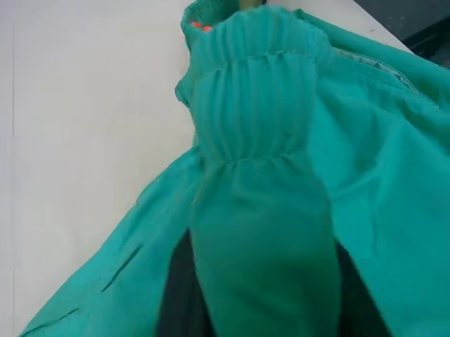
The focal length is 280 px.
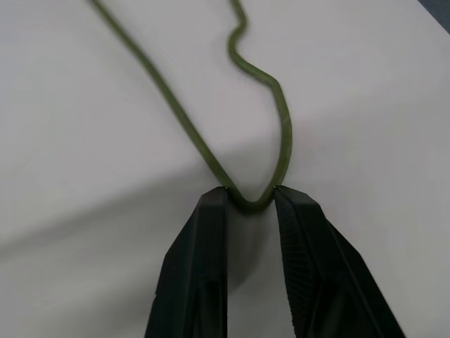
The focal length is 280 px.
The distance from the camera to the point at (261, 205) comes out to 9.9 cm.
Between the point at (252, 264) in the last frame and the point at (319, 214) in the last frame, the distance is 3.2 cm.
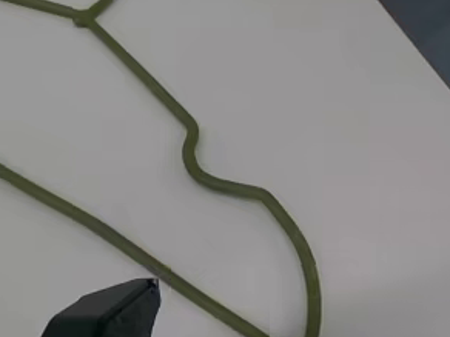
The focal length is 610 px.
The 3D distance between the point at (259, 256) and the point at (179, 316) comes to 3.5 cm.
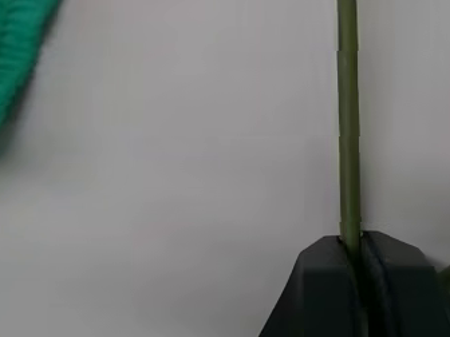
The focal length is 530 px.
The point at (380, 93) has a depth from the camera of 9.3 cm.
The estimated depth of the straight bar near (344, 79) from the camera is 9.5 cm.
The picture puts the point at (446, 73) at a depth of 9.1 cm.
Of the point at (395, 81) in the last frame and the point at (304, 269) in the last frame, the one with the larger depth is the point at (395, 81) in the last frame.
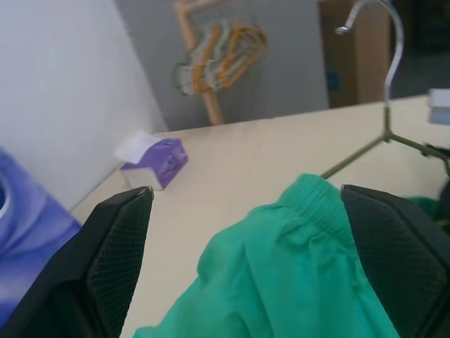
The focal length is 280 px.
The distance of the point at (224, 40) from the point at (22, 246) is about 56.1 cm.
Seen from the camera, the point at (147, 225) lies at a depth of 10.0 cm.
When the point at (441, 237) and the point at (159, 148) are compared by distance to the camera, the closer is the point at (441, 237).
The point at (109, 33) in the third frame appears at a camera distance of 25.8 cm.
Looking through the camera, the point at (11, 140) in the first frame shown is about 31.7 cm away.
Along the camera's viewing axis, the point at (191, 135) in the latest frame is 80.3 cm out.
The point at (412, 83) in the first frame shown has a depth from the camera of 17.1 cm.
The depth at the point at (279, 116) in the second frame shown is 10.9 cm.
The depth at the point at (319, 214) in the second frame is 7.3 cm.
